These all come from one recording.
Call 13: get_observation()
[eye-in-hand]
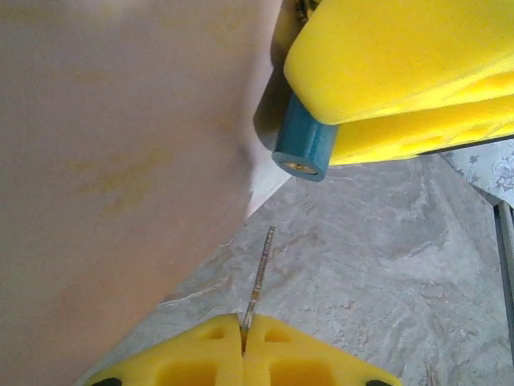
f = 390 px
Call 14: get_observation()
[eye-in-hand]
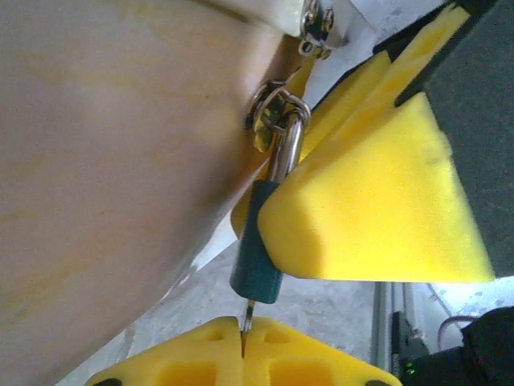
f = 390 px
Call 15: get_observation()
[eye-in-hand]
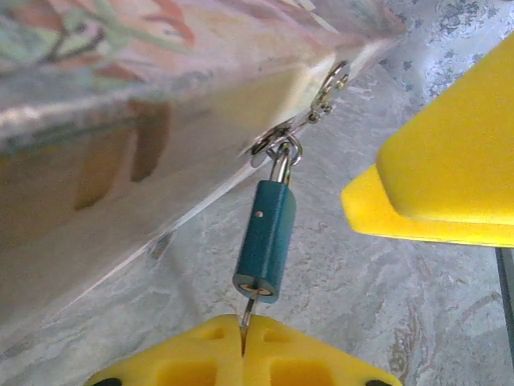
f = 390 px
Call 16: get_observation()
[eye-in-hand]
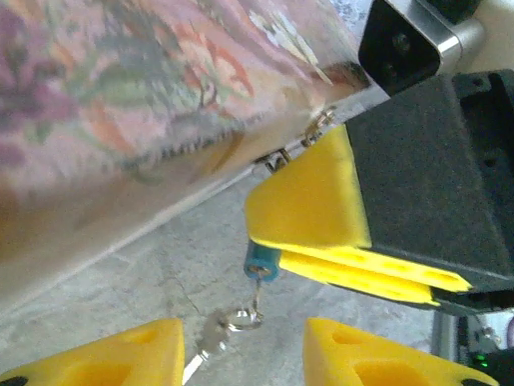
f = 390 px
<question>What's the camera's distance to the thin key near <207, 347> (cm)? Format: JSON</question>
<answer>{"answer_cm": 15.1}</answer>
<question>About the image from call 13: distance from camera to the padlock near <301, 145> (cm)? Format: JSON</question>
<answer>{"answer_cm": 7.8}</answer>
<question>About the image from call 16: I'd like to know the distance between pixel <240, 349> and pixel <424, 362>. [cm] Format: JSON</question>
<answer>{"answer_cm": 10.7}</answer>
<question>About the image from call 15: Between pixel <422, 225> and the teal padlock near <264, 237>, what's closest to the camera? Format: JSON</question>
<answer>{"answer": "teal padlock near <264, 237>"}</answer>
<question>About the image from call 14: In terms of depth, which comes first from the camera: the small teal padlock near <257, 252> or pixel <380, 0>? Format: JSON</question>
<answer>{"answer": "small teal padlock near <257, 252>"}</answer>
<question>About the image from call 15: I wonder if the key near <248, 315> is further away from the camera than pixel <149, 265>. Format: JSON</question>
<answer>{"answer": false}</answer>
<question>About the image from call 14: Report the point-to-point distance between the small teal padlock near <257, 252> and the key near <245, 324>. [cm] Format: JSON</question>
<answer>{"answer_cm": 1.6}</answer>
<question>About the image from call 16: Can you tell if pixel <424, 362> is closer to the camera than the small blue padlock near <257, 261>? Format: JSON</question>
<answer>{"answer": true}</answer>
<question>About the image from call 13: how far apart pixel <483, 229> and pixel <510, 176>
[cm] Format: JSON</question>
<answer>{"answer_cm": 17.4}</answer>
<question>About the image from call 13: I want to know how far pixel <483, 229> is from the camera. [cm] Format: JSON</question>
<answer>{"answer_cm": 47.5}</answer>
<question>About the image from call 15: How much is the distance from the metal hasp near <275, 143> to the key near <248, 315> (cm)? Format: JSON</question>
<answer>{"answer_cm": 4.4}</answer>
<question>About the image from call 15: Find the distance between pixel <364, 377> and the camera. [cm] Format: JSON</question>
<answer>{"answer_cm": 6.5}</answer>
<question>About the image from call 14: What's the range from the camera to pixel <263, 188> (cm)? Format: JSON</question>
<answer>{"answer_cm": 8.6}</answer>
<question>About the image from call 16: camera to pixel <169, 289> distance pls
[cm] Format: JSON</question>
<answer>{"answer_cm": 15.1}</answer>
